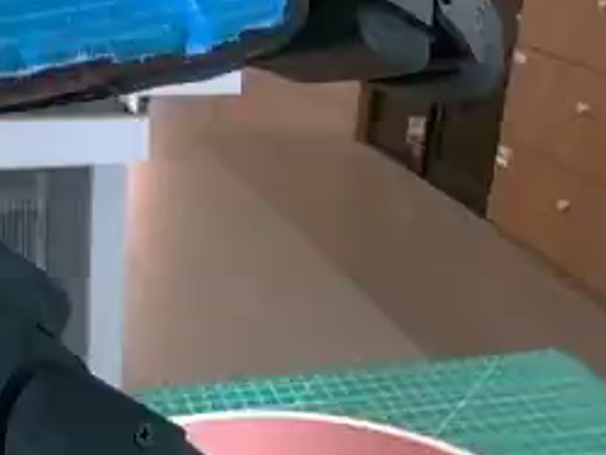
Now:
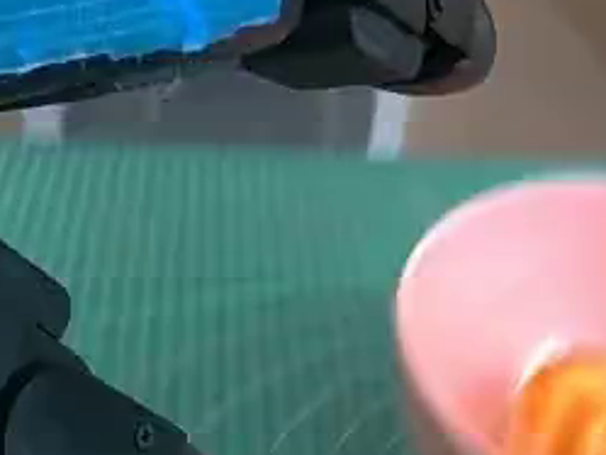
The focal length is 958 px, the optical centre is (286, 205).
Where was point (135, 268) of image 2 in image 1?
out of view
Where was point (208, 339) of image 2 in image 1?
out of view
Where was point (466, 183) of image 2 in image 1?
hidden
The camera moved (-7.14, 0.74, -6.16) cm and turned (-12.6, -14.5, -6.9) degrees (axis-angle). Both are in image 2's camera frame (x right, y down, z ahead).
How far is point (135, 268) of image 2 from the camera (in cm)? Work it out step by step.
Same point in image 1: out of view, so can't triangulate
Depth by eye ≈ 45.7 cm
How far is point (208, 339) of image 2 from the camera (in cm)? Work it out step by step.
Same point in image 1: out of view, so can't triangulate
Depth by eye ≈ 42.1 cm
